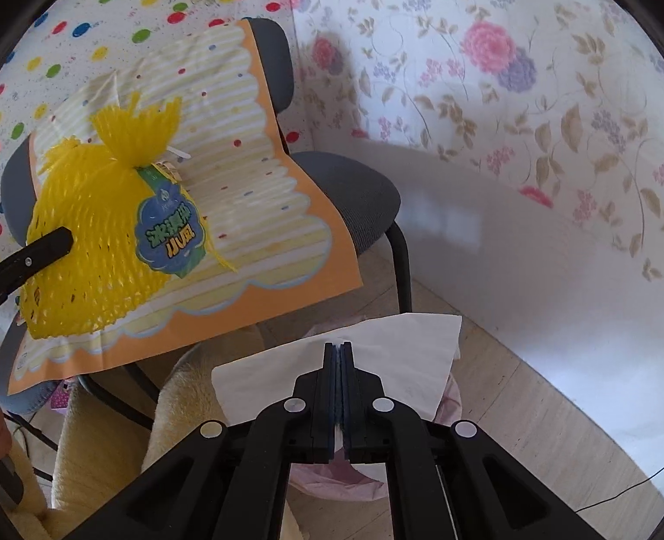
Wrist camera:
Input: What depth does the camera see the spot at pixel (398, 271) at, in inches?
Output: 13.1 in.
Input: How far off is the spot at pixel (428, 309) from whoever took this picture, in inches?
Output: 29.0 in.
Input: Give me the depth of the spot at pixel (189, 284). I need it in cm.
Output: 23.0 cm.
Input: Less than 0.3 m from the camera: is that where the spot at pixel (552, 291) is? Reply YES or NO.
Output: NO.
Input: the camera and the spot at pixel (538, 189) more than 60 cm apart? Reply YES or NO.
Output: NO.
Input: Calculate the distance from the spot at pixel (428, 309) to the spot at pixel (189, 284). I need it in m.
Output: 0.665 m.
